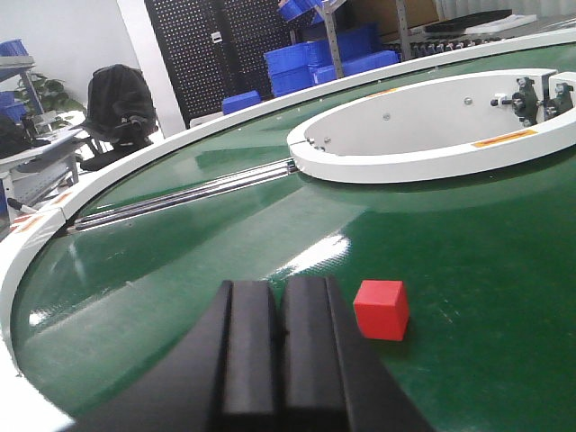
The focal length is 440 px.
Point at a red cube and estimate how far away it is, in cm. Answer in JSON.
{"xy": [382, 309], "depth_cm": 35.2}
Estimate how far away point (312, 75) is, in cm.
341.2
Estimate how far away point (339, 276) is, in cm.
47.2
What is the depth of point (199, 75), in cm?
443.2
